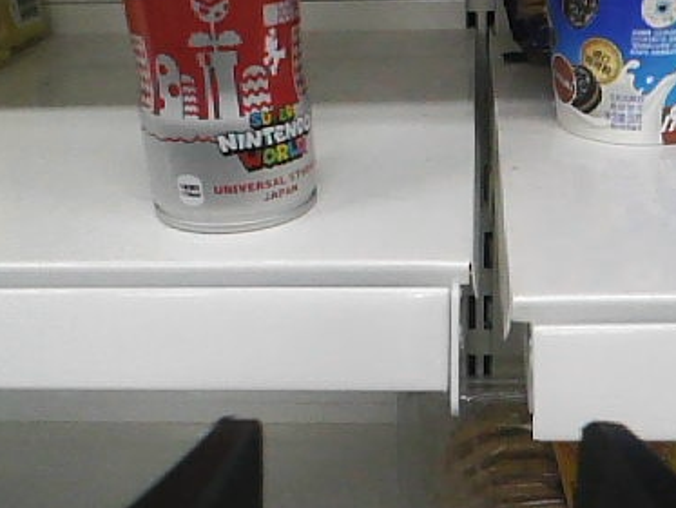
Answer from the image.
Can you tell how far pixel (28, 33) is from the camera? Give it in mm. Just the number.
554
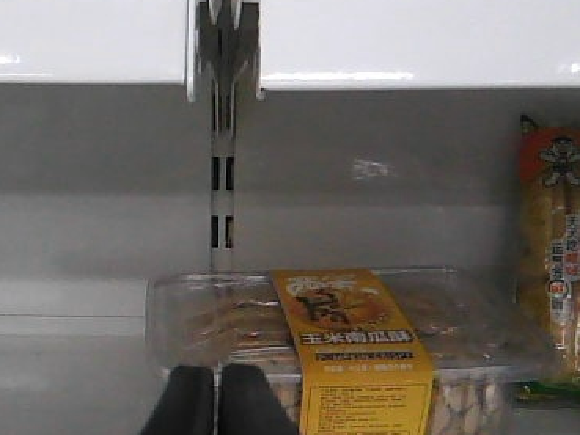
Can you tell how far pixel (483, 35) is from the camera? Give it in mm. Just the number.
221
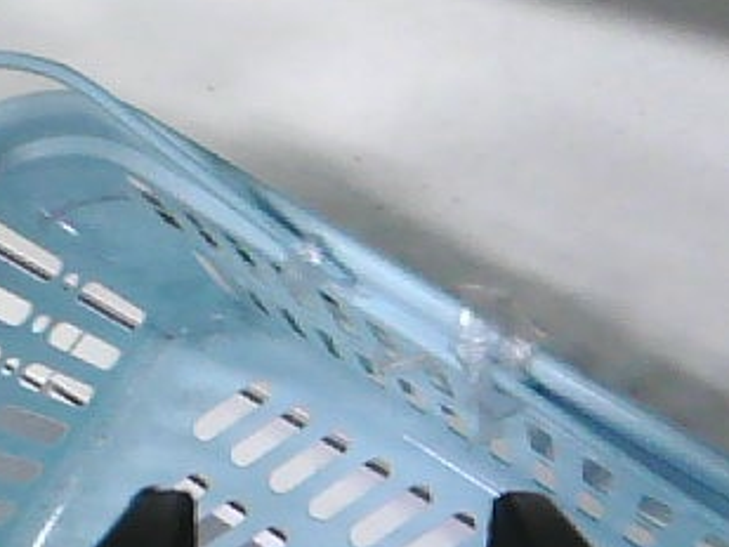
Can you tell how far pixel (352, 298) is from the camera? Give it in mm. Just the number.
283
